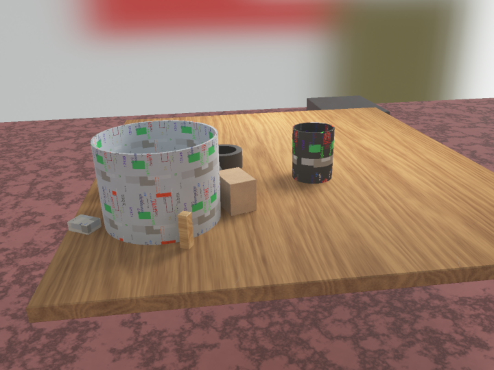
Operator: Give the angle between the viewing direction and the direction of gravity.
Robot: 68°
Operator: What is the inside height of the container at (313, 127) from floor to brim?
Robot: 0.126 m
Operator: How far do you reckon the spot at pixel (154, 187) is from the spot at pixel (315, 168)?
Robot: 0.444 m
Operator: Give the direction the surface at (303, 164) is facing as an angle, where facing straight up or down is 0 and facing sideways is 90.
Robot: 89°
